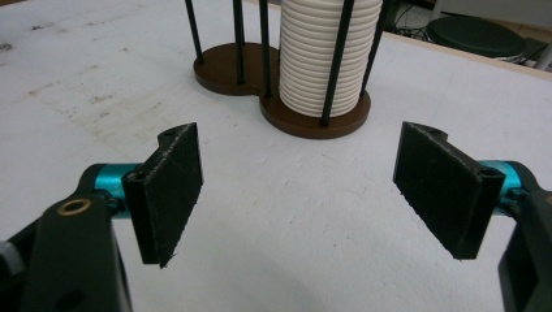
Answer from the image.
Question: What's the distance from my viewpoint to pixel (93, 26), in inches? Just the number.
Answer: 16.5

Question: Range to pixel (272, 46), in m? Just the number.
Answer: 0.374

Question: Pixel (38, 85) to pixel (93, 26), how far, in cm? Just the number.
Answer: 16.6

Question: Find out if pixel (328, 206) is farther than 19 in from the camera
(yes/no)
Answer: no

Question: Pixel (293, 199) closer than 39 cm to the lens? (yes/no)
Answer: yes

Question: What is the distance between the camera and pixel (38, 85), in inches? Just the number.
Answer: 11.9

